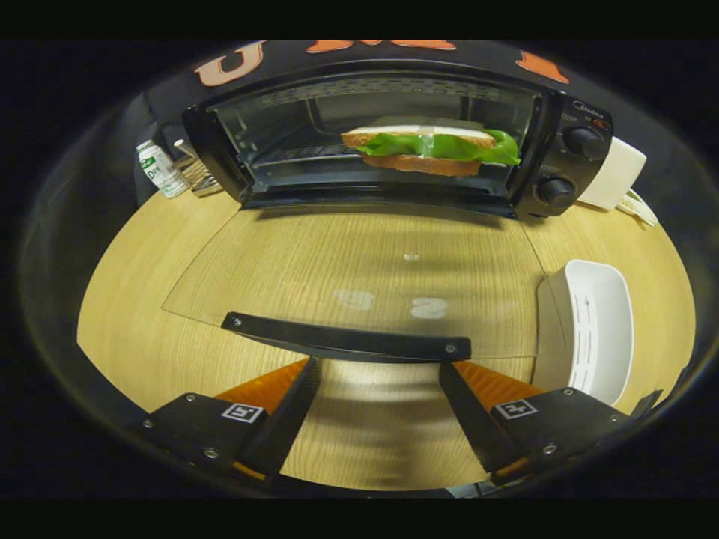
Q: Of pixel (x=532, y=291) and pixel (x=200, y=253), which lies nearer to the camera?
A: Pixel (x=532, y=291)
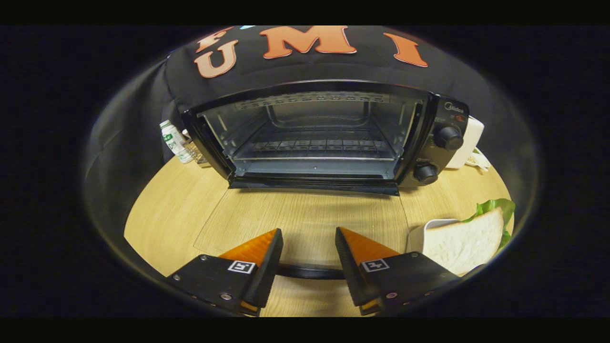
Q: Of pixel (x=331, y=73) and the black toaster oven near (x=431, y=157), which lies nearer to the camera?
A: Pixel (x=331, y=73)
